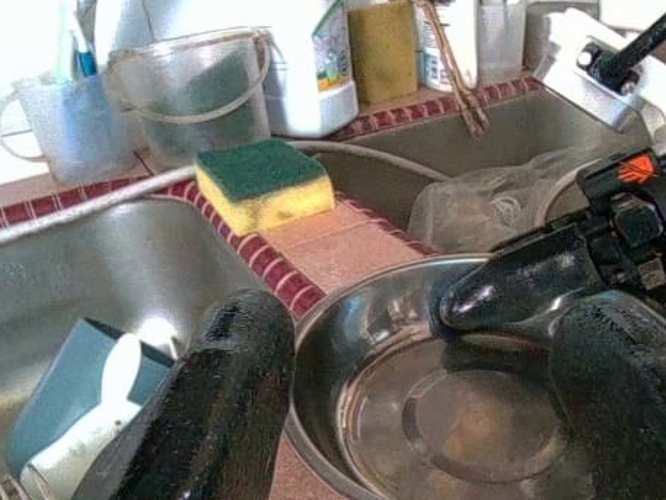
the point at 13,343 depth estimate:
19.2 in
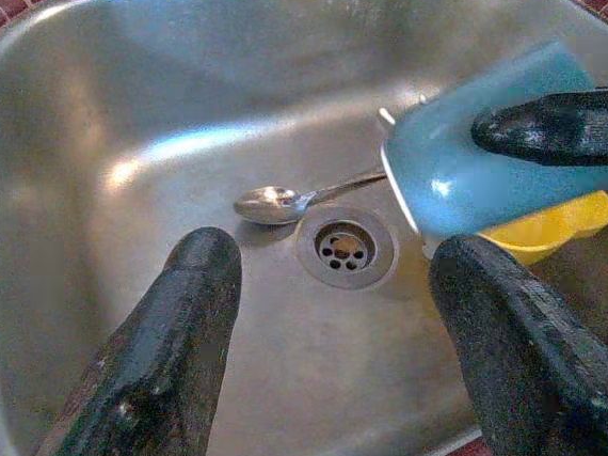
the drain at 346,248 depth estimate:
14.5 in
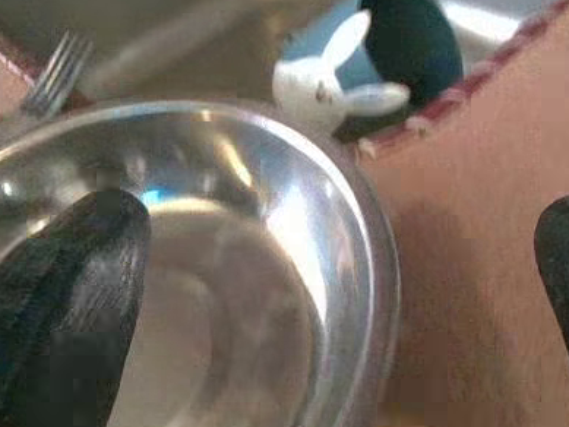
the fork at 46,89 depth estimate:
9.6 in
